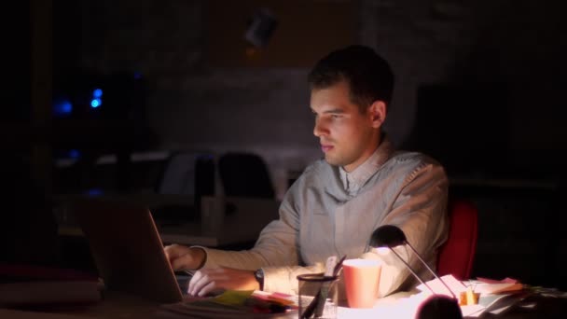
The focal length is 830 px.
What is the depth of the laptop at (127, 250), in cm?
206.4
